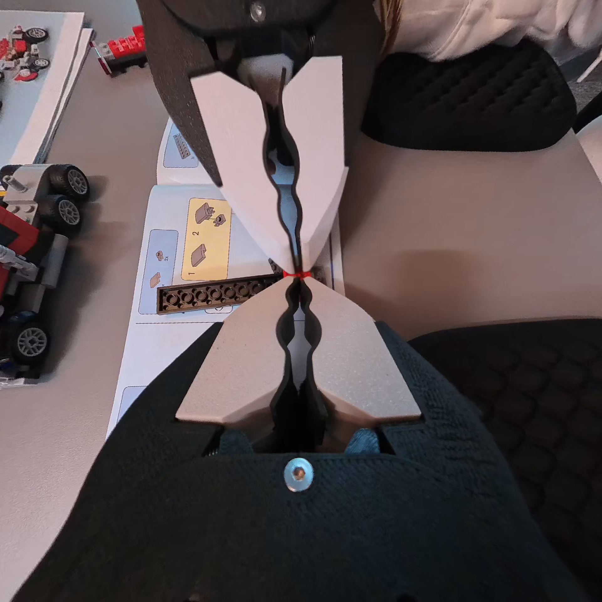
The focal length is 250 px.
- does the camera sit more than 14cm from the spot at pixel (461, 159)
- Yes
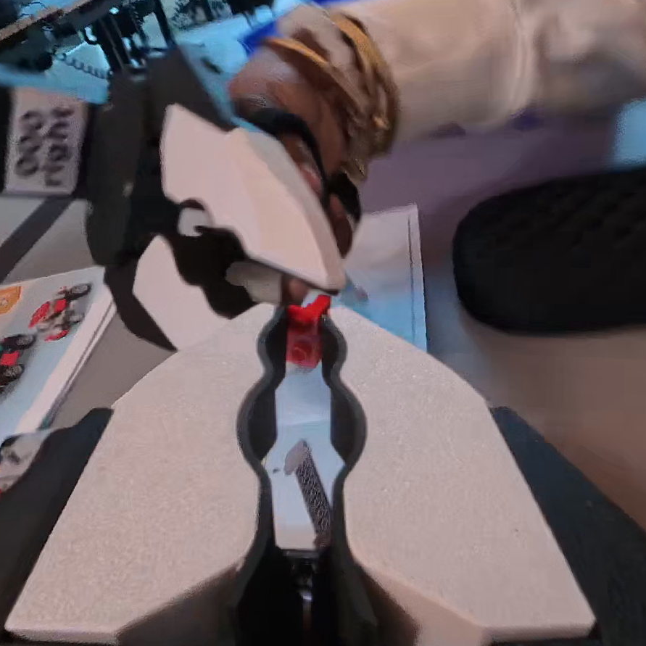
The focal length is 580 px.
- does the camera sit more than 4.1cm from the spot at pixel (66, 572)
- Yes
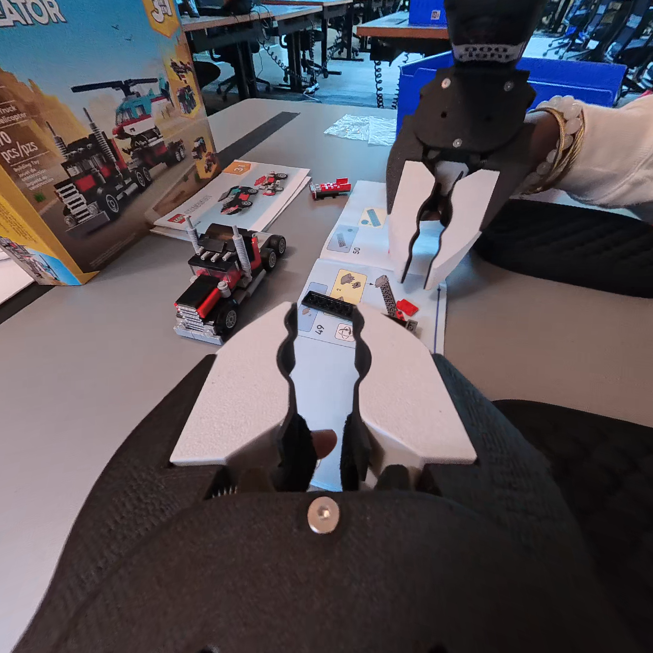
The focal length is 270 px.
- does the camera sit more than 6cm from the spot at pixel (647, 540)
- Yes
